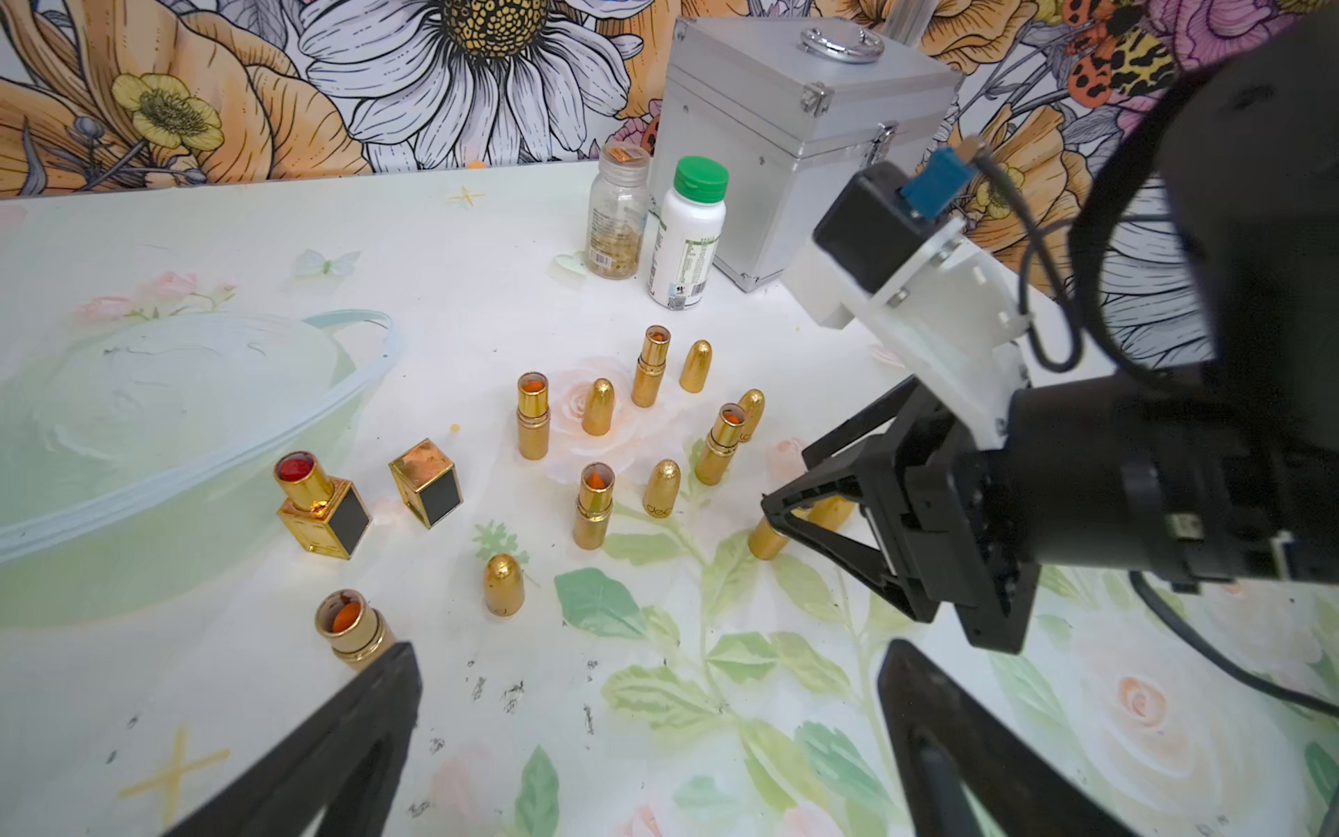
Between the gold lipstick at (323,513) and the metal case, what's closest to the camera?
gold lipstick
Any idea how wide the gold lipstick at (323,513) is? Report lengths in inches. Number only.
1.4
